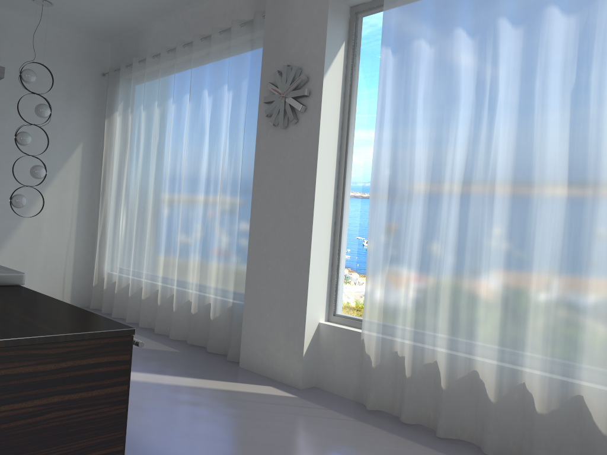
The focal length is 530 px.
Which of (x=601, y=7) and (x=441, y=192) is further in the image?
(x=441, y=192)

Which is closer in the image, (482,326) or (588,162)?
(588,162)

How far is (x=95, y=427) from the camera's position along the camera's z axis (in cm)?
156

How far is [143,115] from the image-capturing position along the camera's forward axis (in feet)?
19.8

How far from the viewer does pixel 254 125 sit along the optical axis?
4.65 m

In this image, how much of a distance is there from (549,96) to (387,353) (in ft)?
6.15

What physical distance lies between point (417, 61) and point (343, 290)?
176 cm

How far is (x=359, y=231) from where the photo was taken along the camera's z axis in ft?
13.2

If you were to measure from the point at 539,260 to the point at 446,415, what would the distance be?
1.08 m

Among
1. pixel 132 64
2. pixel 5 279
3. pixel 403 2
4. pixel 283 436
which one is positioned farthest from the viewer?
pixel 132 64

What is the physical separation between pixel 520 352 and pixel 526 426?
0.40 meters

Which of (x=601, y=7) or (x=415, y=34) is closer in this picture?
(x=601, y=7)

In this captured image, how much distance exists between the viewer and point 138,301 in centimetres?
598

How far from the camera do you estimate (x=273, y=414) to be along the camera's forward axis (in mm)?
3399

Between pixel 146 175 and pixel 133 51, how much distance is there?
1736 millimetres

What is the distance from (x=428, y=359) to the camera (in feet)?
10.9

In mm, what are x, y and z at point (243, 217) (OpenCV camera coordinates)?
(-527, -92, 4649)

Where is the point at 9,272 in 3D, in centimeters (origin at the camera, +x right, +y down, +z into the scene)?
(-134, 20, 240)

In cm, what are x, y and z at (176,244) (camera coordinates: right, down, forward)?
(-133, 18, 552)

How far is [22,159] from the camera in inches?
248

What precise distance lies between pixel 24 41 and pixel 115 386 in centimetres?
604

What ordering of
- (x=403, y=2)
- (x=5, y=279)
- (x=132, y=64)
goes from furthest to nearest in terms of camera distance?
(x=132, y=64)
(x=403, y=2)
(x=5, y=279)

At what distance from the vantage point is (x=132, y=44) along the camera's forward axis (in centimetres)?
657
